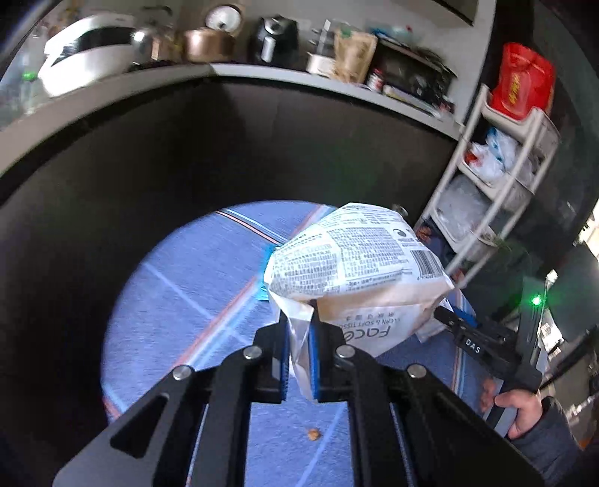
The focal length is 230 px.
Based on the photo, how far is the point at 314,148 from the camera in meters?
0.981

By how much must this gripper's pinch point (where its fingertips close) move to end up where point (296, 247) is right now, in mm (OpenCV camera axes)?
(-2, -36, 1)

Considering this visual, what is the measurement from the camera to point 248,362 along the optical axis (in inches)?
2.82

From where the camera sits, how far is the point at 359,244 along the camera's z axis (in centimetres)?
13.3

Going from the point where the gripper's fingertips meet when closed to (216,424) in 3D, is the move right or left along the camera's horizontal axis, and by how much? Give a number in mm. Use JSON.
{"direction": "left", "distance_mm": 21}

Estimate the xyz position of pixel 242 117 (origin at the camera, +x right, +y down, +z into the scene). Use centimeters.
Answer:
(-24.9, -57.3, 85.9)

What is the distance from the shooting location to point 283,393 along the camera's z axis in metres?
0.066

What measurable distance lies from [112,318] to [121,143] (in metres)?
0.380

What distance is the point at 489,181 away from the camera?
614 millimetres

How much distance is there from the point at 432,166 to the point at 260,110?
0.907 metres

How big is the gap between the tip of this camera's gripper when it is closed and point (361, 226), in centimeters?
6.6

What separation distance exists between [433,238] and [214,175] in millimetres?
1088

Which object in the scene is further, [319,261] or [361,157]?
[361,157]

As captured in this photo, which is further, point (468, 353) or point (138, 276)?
point (138, 276)

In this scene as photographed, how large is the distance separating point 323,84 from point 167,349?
992 mm

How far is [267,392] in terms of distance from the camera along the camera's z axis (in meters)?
0.065

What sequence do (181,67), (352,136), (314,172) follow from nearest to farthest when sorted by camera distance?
(181,67), (352,136), (314,172)

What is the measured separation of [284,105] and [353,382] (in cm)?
101.4

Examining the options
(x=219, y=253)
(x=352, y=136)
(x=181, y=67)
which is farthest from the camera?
(x=352, y=136)

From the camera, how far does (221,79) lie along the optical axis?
726 mm

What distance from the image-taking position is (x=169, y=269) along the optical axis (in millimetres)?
273

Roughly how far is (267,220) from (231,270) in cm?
12.3

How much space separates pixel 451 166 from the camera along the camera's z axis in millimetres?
821

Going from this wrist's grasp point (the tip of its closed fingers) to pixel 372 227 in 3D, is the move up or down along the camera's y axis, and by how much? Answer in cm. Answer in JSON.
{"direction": "up", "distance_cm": 4.9}

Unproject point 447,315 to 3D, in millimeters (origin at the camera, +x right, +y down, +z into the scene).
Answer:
(184, 83, 236)

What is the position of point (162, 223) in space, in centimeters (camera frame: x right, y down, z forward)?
(-45.4, -8.4, 65.7)
